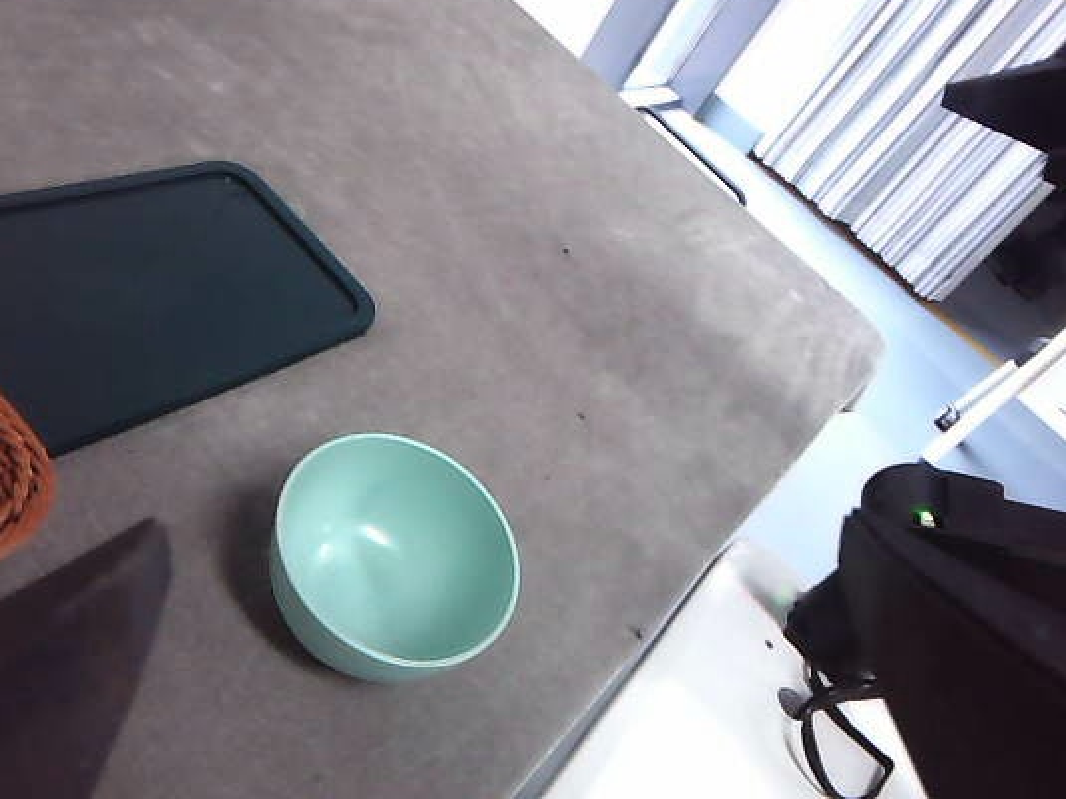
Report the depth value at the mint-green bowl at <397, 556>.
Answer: about 0.465 meters
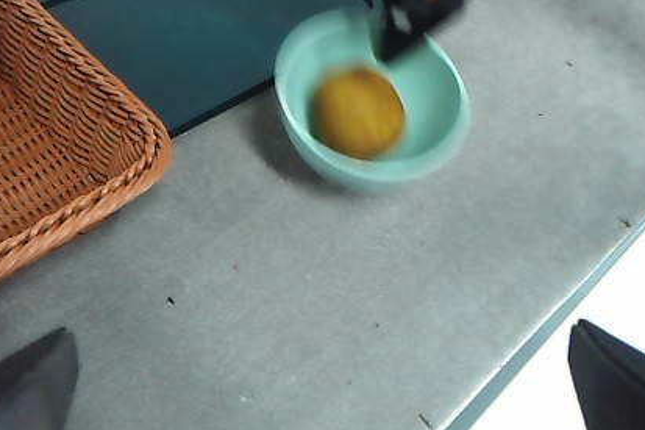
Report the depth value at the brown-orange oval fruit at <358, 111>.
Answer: about 0.457 meters
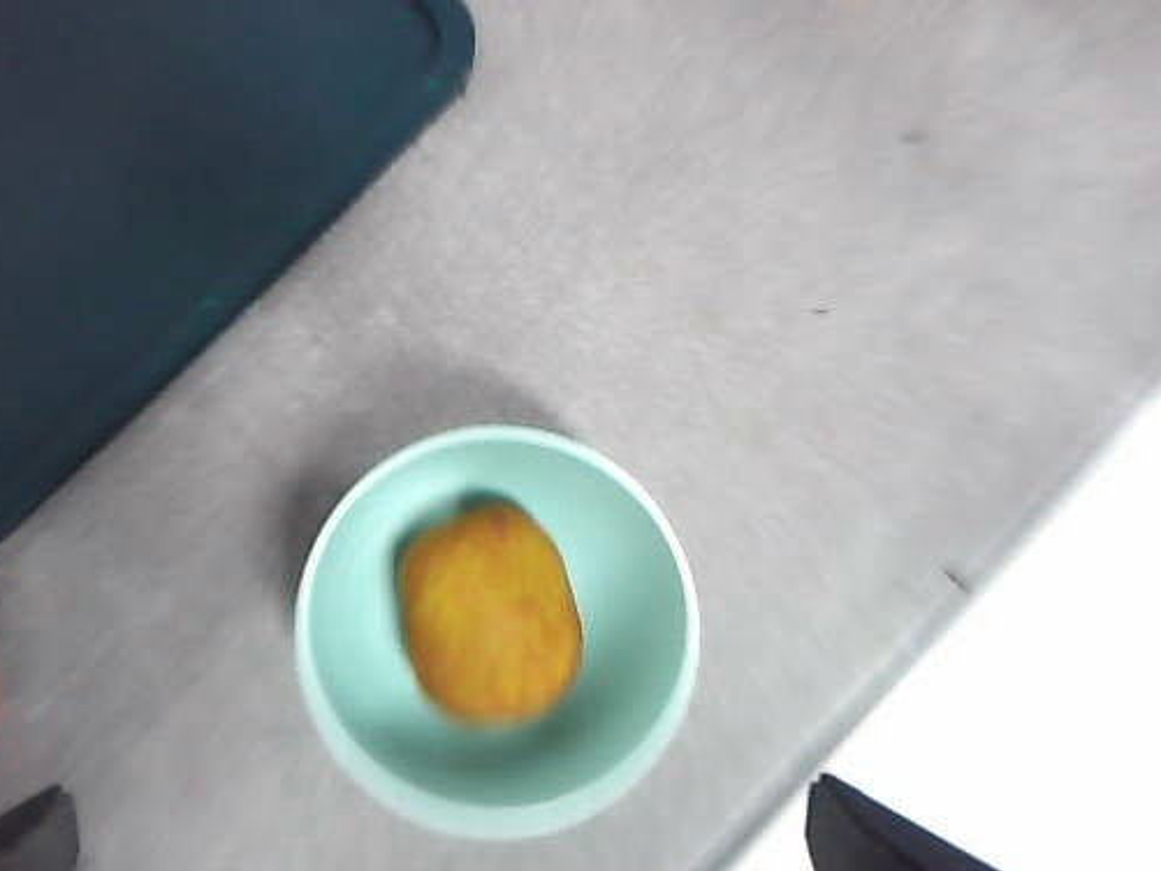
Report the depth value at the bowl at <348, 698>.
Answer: about 0.327 meters
